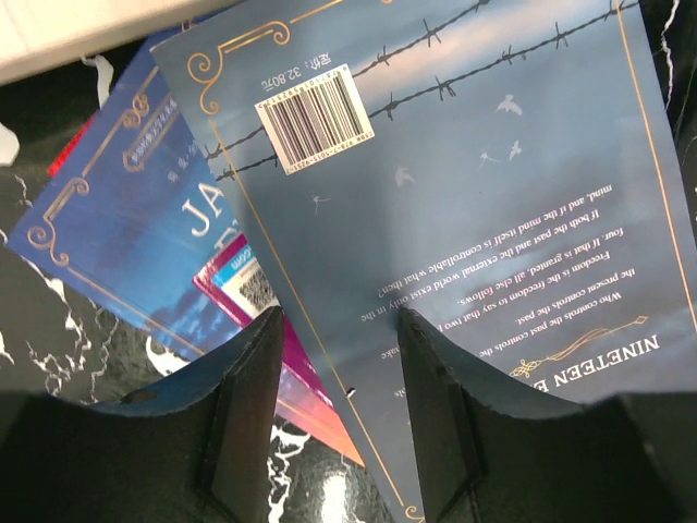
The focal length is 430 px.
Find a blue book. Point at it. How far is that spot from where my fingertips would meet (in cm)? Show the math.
Where the fingertips would meet: pixel (344, 320), depth ~ 14.9 cm
Blue book: pixel (461, 162), depth ~ 14.0 cm
Ahead = object depth - fingertip depth = 14.0 - 14.9 = -0.9 cm
Right of the fingertips ~ 3.8 cm
Down from the fingertips ~ -5.3 cm
Total distance = sqrt(ahead**2 + right**2 + down**2) = sqrt((-0.9)**2 + 3.8**2 + (-5.3)**2) = 6.6 cm
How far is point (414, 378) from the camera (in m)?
0.123
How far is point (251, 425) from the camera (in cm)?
9.7
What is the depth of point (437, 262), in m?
0.148
